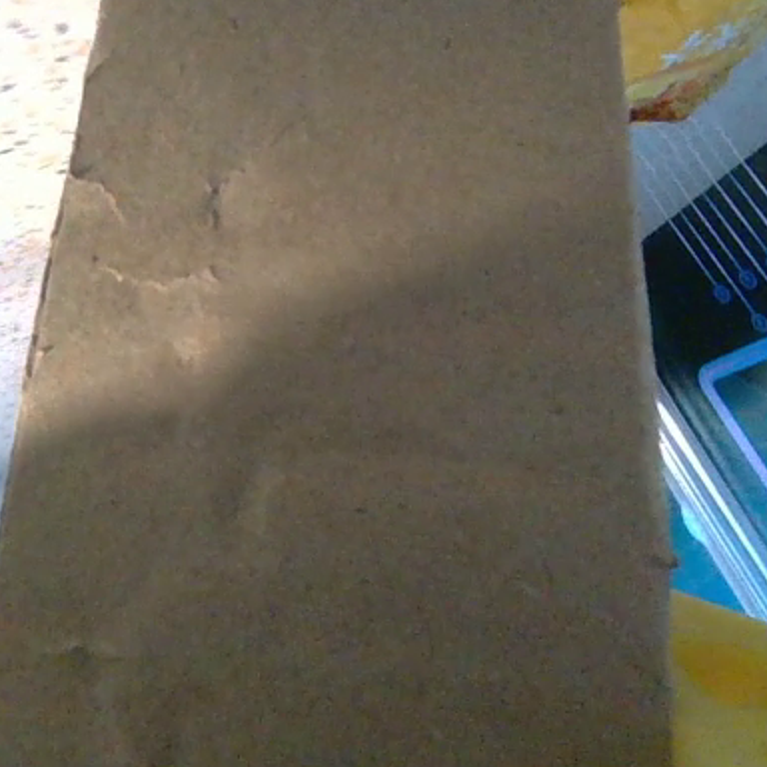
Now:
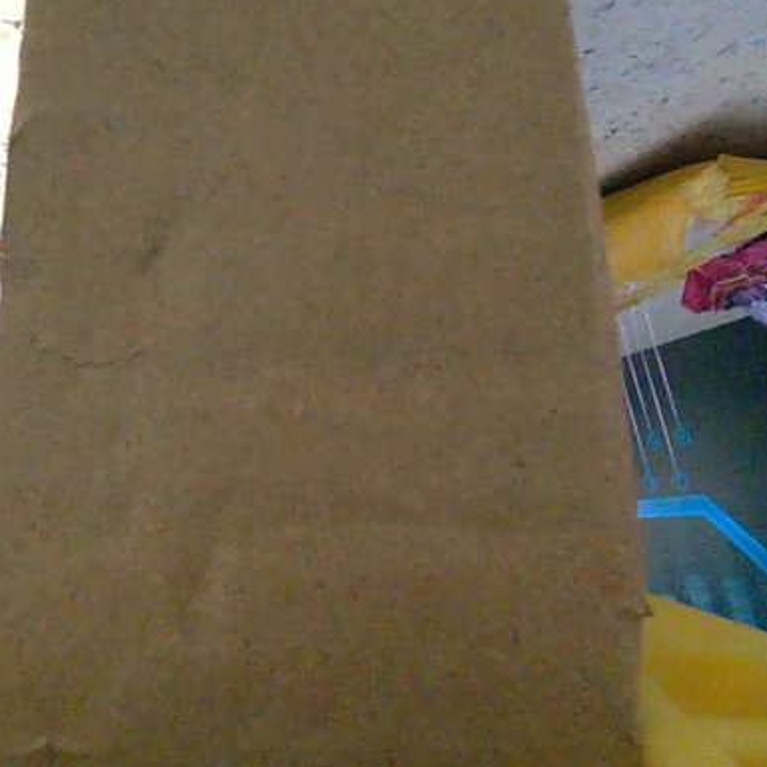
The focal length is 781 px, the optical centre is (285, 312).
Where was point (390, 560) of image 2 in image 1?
moved
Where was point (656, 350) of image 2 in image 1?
[746, 166]
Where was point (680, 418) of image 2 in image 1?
out of view
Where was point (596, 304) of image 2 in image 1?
moved
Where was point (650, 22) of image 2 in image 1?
out of view
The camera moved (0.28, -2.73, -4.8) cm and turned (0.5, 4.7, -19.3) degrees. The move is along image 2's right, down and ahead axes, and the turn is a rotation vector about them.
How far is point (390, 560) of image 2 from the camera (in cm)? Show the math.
Same point in image 1: it moved, so can't triangulate
Estimated depth ≈ 5.7 cm
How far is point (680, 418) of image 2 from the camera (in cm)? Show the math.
Same point in image 1: out of view, so can't triangulate
Estimated depth ≈ 70.5 cm
